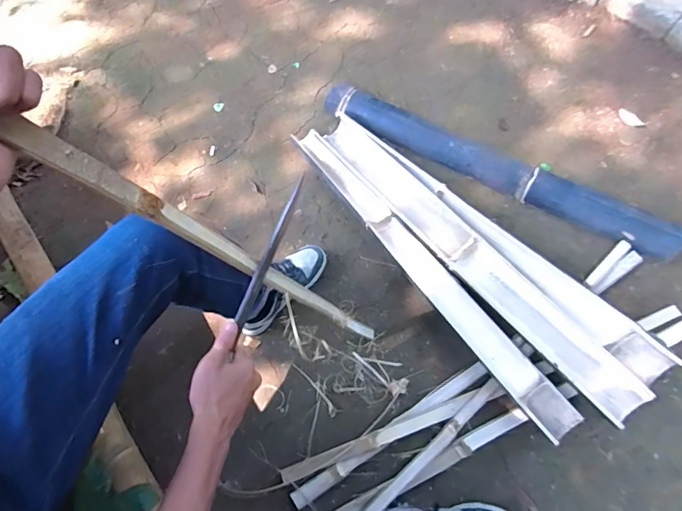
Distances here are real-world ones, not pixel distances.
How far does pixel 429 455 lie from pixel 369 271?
0.421 metres

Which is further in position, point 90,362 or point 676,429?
point 676,429

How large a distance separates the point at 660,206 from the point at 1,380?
4.444 feet

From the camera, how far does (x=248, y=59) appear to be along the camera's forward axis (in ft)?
4.610

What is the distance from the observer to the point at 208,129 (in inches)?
50.16

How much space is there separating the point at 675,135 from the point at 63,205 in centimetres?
166.1

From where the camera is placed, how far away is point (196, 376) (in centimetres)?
48.0

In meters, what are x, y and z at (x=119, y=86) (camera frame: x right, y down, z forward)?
(-0.703, -0.534, 1.339)

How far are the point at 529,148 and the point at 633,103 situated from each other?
324 mm

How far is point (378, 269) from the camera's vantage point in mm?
1088

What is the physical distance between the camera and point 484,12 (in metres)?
1.459

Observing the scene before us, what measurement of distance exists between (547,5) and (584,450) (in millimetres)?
1312

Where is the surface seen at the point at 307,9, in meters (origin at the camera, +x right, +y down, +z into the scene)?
(-0.118, -0.834, 1.499)

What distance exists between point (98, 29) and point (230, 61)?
0.492 metres

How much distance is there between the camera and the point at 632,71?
4.466ft

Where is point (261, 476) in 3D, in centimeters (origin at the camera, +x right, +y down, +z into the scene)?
(-15.6, 42.9, 85.1)

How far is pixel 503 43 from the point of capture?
4.585 ft

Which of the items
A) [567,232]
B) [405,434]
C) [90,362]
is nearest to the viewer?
[90,362]

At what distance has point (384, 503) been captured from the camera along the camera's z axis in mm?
818

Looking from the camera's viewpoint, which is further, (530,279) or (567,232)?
(567,232)

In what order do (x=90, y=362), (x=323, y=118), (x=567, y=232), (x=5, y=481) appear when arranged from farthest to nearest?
(x=323, y=118) > (x=567, y=232) > (x=90, y=362) > (x=5, y=481)

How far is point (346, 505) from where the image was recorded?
84.8 centimetres

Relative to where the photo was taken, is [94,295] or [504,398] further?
[504,398]
